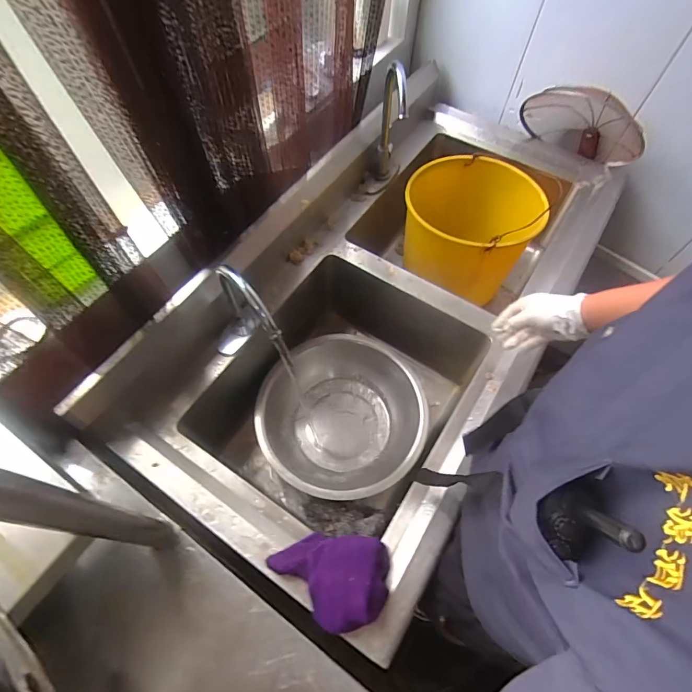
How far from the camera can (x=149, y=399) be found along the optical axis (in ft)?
2.490

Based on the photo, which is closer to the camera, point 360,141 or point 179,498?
point 179,498

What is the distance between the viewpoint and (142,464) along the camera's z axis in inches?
27.57

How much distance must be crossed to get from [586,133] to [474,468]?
0.942 meters

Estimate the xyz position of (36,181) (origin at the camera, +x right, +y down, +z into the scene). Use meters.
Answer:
(-0.322, -0.171, 0.436)

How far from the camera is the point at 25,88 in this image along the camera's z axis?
38.4 centimetres

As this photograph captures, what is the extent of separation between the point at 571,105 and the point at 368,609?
1175mm

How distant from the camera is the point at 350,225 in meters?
1.026

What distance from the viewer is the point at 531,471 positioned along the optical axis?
367 mm

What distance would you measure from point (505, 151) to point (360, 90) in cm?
42.9

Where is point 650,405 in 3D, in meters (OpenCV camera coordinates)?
(0.196, 0.039, 0.270)

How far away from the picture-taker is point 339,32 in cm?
78.8

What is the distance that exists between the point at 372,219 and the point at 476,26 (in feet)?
2.281

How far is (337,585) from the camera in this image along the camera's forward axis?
1.882 feet

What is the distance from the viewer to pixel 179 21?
1.639 feet

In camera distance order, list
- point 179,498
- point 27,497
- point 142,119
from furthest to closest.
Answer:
point 179,498
point 142,119
point 27,497

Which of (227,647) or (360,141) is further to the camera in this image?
(360,141)

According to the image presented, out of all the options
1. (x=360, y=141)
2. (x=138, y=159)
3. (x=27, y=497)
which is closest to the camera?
(x=27, y=497)

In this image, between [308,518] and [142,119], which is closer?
[142,119]

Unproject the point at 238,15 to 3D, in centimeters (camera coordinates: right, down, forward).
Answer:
(-13.7, -42.1, 53.4)

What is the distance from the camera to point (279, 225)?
0.858m

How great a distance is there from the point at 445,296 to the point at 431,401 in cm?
28.0

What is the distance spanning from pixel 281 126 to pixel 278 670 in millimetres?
978
